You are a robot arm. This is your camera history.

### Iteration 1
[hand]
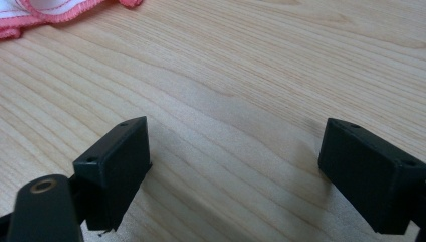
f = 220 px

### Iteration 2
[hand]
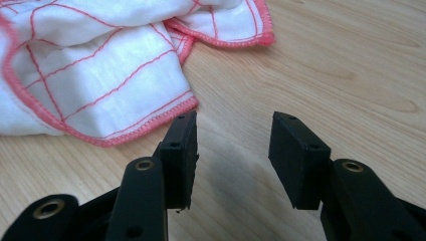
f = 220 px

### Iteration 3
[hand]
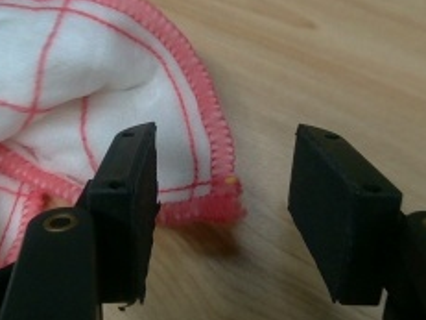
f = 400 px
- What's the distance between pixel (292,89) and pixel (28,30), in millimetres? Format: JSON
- {"result_mm": 89}
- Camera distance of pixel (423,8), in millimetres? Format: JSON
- {"result_mm": 155}
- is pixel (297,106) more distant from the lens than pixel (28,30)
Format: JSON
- {"result": true}
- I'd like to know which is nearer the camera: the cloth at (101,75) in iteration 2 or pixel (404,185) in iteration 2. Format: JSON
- {"result": "pixel (404,185) in iteration 2"}
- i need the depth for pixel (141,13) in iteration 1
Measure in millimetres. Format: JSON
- {"result_mm": 152}
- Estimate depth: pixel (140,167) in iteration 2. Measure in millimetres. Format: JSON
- {"result_mm": 70}
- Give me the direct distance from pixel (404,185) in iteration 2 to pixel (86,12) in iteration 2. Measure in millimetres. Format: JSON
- {"result_mm": 222}
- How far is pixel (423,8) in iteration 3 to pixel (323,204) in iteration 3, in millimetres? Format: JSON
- {"result_mm": 114}
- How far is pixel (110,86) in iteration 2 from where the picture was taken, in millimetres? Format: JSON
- {"result_mm": 155}
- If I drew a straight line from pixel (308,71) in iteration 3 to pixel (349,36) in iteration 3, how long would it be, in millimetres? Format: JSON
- {"result_mm": 23}
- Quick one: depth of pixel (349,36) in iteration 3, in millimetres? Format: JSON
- {"result_mm": 152}
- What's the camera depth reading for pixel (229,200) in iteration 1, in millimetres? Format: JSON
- {"result_mm": 94}
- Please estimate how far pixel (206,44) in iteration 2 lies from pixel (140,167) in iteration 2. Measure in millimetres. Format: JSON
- {"result_mm": 135}
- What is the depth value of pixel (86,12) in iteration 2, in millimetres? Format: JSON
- {"result_mm": 150}
